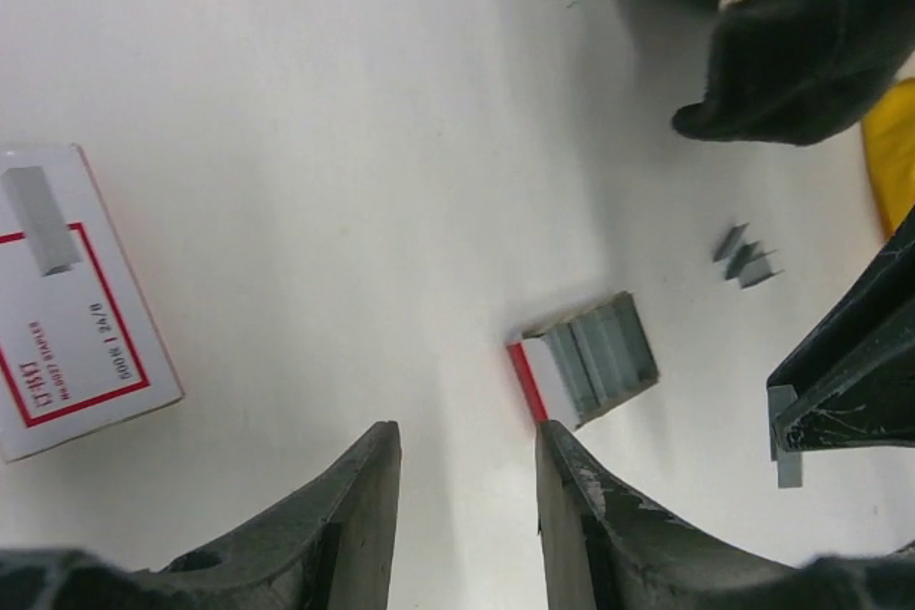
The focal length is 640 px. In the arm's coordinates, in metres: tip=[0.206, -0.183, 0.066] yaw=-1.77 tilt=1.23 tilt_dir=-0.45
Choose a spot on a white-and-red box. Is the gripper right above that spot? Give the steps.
White-and-red box: pixel (12, 249)
Where the gripper would land: (359, 458)
Gap right in the image ~ -0.095 m
Gap up in the image ~ 0.040 m
Image right, in the arm's axes = (cos(yaw), sin(yaw)) = (cos(-1.77), sin(-1.77)) = (-0.198, -0.980)
Image up, in the arm's axes = (-sin(yaw), cos(yaw)) = (0.980, -0.198)
Move = gap right * image right + gap up * image up = -0.095 * (-0.198, -0.980) + 0.040 * (0.980, -0.198) = (0.058, 0.085) m
New position = tip + move = (0.206, -0.183) + (0.058, 0.085) = (0.264, -0.098) m
Distance to move = sqrt(0.058**2 + 0.085**2) = 0.103 m
Lined up (within 0.02 m)? 0.103 >= 0.02, so no
